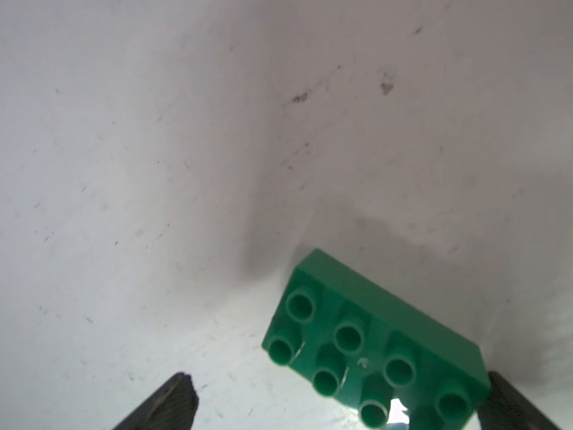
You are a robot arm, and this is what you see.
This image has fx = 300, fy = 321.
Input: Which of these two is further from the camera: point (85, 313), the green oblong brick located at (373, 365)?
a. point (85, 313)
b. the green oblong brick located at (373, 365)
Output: a.
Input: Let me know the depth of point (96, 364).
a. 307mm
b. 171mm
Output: b.
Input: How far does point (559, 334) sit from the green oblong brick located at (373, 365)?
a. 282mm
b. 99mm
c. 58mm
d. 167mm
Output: c.
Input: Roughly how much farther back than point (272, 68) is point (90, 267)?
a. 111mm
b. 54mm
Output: b.
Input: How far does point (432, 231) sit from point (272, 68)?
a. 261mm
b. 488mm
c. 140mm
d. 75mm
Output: d.
